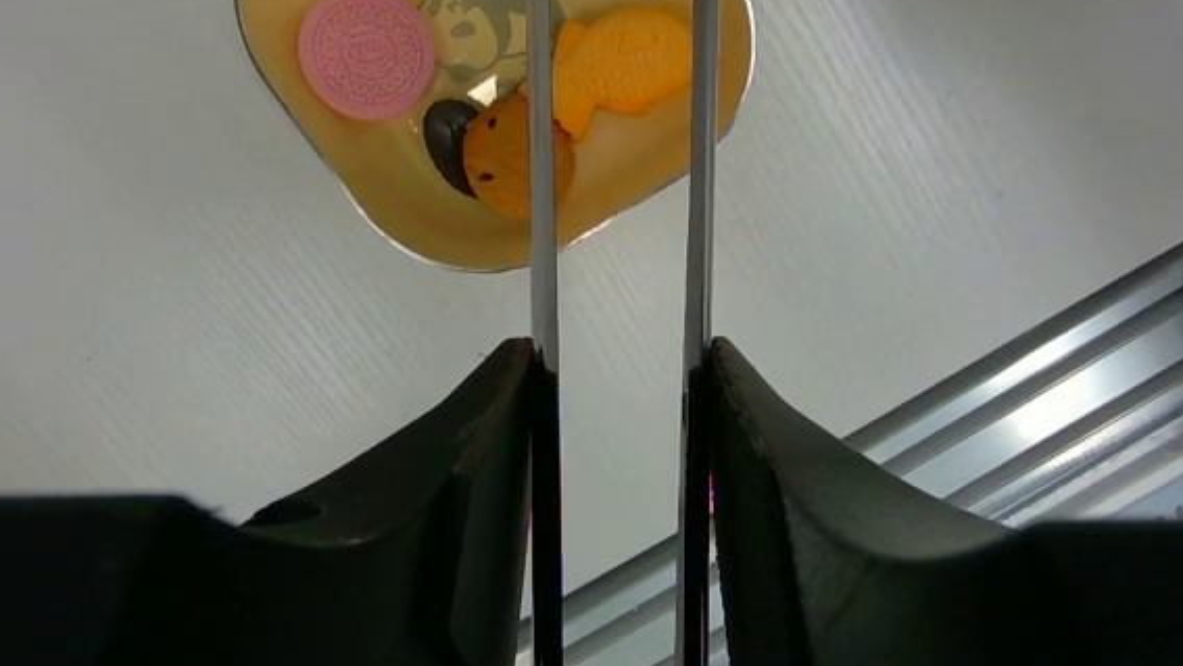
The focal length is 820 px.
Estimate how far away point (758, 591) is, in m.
0.090
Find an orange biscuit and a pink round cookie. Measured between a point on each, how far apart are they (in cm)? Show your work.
Orange biscuit: pixel (631, 59), depth ≈ 27.4 cm
Pink round cookie: pixel (366, 42), depth ≈ 26.8 cm
Gap in the image plane ≈ 8.8 cm
Depth gap = 27.4 - 26.8 = 0.6 cm
Total distance = √(gap in the image plane² + depth gap²) = √(8.8² + 0.6²) = 8.8 cm
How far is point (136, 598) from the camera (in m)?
0.035
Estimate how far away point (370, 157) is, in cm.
27.3
